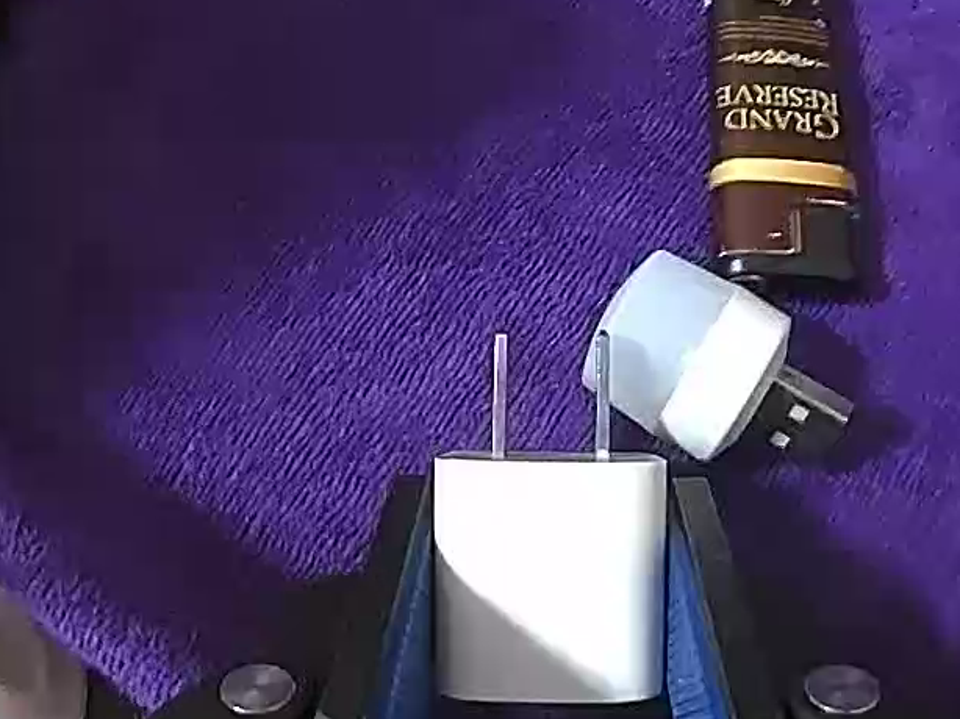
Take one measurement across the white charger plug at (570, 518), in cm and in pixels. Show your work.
Real size: about 2.6 cm
Opposite edges: (433, 518), (665, 518)
Apparent size = 665 - 433 = 232 px
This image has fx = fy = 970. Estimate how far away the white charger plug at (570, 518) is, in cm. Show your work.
Distance from the camera = focal length * real size / apparent size = 970 * 2.6 / 232 = 10.9 cm
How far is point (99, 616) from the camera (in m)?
0.097
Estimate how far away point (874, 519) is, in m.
0.132
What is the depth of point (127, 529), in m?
0.129
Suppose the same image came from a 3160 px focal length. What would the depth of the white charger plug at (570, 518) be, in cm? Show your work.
Distance from the camera = focal length * real size / apparent size = 3160 * 2.6 / 232 = 35.4 cm
